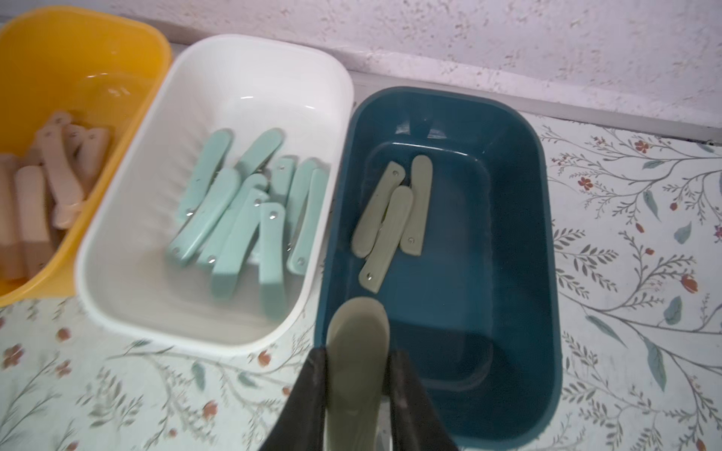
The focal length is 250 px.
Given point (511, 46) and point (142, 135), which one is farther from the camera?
point (511, 46)

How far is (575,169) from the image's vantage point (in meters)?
0.29

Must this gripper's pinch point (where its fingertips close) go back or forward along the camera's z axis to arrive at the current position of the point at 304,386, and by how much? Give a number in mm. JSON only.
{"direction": "back", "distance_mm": 22}

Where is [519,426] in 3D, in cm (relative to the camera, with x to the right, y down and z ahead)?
(10.3, 12.2, 16.1)

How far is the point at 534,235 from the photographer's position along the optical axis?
0.664ft

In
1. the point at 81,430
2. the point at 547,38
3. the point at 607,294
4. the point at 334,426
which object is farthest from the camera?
the point at 547,38

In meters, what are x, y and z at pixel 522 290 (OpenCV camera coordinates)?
(0.134, 0.052, 0.205)

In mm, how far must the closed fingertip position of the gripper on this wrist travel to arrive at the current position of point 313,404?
30

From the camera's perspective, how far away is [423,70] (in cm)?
33.4

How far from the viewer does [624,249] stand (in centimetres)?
26.2

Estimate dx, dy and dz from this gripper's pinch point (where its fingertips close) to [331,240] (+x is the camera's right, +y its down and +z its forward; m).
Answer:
(-0.020, -0.037, 0.088)

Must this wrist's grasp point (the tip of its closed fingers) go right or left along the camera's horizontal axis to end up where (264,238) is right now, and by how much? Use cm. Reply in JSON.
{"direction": "left", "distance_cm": 8.5}

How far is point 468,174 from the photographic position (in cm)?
27.5

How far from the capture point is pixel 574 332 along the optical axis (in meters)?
0.24

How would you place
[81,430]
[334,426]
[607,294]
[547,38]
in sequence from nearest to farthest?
[334,426]
[81,430]
[607,294]
[547,38]

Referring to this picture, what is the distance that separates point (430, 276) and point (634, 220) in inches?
9.33

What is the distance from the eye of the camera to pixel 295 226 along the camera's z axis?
0.24 metres

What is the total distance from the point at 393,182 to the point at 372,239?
0.06 m

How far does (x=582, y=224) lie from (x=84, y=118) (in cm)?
55.4

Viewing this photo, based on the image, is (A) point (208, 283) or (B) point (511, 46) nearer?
(A) point (208, 283)

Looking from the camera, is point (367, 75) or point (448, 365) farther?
point (367, 75)

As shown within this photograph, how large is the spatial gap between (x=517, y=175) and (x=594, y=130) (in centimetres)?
17.0

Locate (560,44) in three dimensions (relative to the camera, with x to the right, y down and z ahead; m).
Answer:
(0.231, -0.186, 0.286)

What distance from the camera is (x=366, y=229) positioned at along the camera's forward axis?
0.24m

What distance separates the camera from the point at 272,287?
0.22 m

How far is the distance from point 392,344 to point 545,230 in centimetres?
15.1

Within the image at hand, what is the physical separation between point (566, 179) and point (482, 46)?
17.3 centimetres
